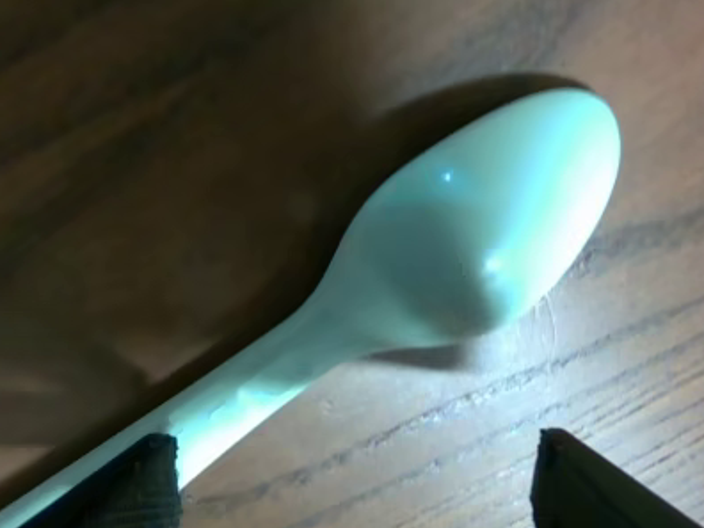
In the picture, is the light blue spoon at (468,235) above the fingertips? Yes.
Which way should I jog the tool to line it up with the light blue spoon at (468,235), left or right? I'm going with right.
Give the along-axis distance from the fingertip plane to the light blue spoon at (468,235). Something like 0.9 centimeters.
